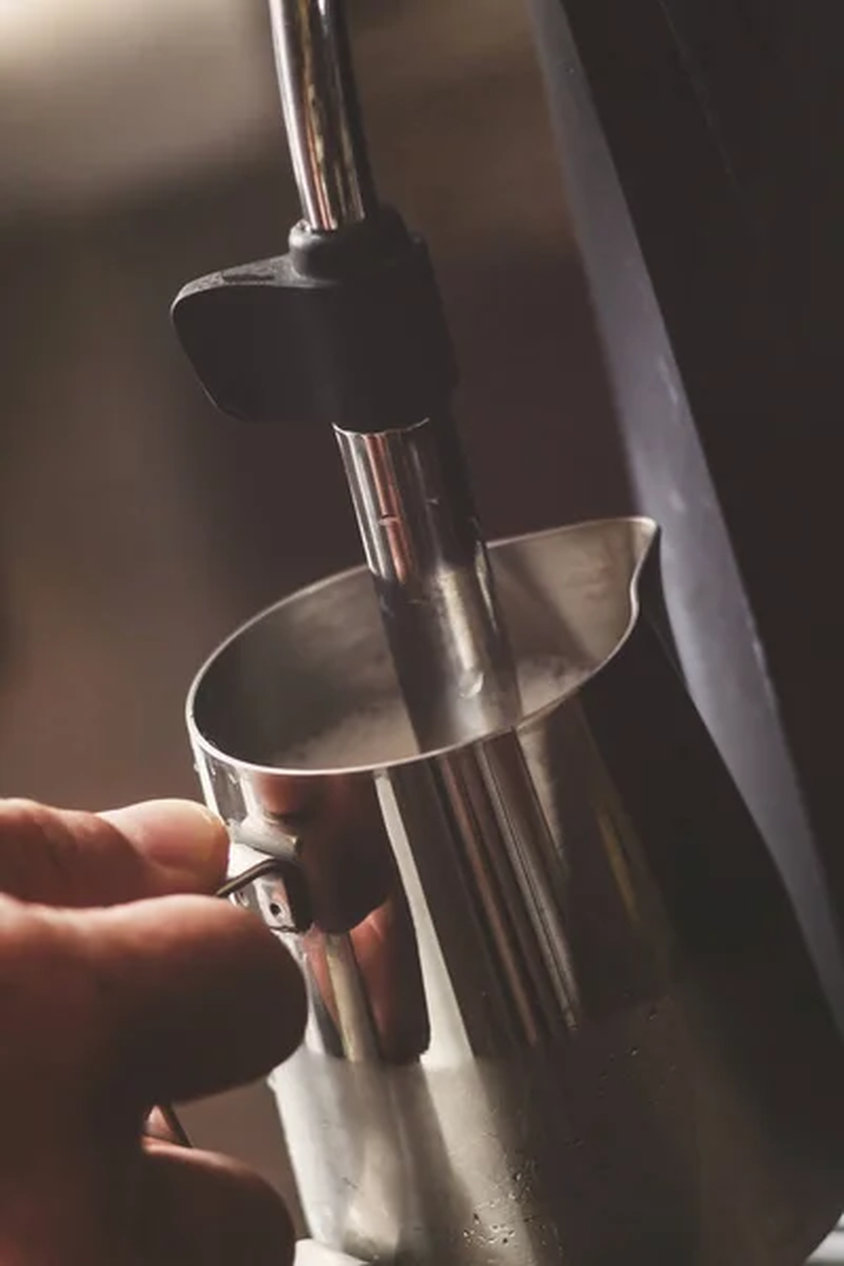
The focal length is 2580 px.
1. In the real world, how wide is the metal pipe located at x=433, y=579 (m)?
0.018
